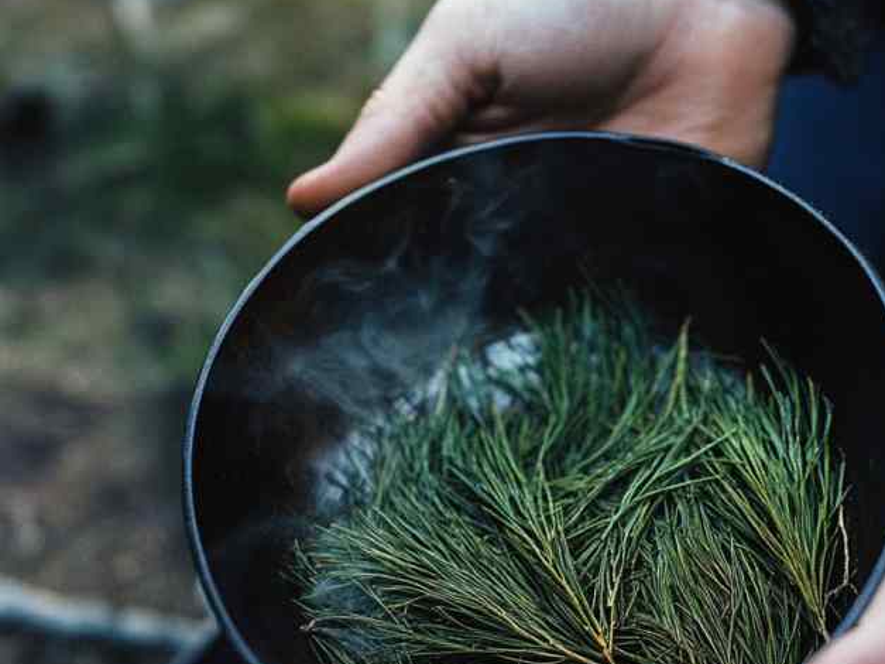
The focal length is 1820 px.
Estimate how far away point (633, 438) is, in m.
0.483
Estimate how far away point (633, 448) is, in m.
0.477
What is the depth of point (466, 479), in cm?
47.1
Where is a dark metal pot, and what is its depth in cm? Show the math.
Position in the image: (473, 291)
Edge pixels: (185, 466), (868, 263)
Size in pixels = sqrt((868 - 185)**2 + (466 - 263)**2) = 713 px
Physical size ~ 18.5 cm
Depth = focal length * physical size / size in pixels = 1820 * 18.5 / 713 = 47.2 cm
